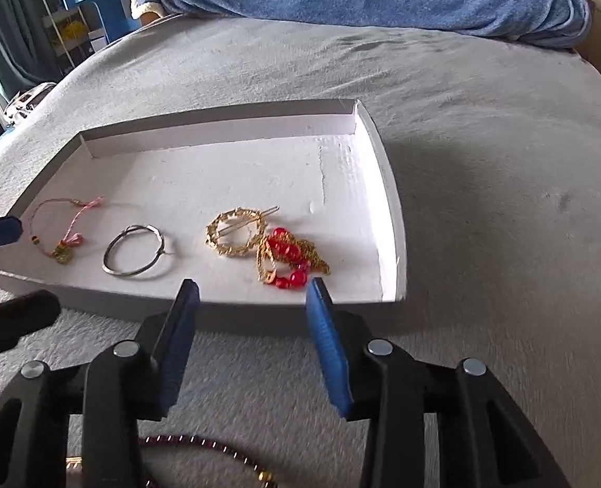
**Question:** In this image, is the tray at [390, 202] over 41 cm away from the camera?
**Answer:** no

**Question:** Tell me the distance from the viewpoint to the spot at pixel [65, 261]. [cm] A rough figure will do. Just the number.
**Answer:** 20

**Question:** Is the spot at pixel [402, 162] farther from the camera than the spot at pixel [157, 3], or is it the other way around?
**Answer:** spot at pixel [157, 3]

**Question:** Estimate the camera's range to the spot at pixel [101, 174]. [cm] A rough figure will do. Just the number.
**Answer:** 27

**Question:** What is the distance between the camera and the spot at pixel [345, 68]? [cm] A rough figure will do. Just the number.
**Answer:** 40

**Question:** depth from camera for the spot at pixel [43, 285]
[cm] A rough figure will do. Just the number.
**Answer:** 14

